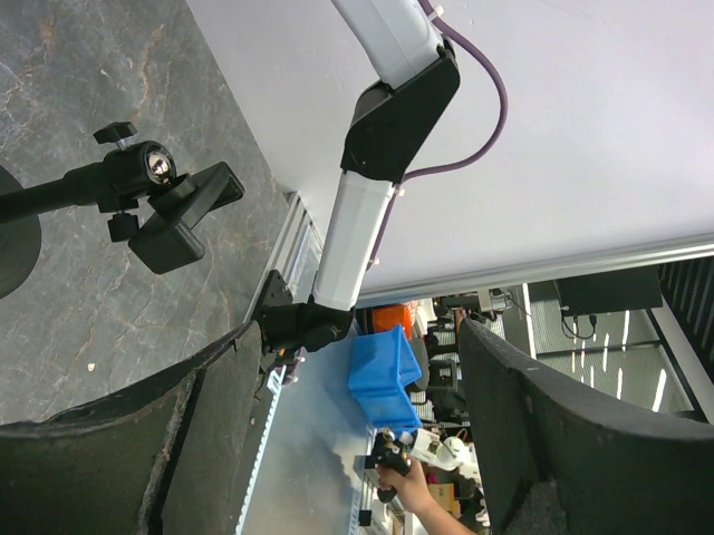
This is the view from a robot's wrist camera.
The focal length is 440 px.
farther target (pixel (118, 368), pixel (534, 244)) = pixel (534, 244)
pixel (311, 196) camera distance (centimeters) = 85
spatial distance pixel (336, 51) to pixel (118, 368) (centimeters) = 53
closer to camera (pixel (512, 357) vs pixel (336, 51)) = pixel (512, 357)
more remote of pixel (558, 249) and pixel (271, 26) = pixel (558, 249)
